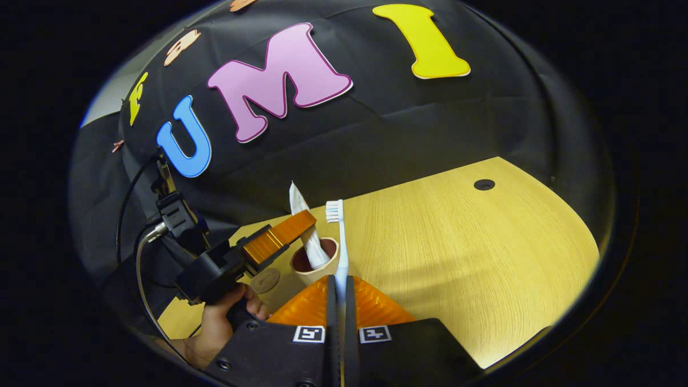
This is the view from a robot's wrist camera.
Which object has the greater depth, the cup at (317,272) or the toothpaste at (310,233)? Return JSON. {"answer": "toothpaste"}
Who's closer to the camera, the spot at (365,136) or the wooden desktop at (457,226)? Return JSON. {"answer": "wooden desktop at (457,226)"}
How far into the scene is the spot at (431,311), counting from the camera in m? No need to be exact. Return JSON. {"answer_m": 0.15}
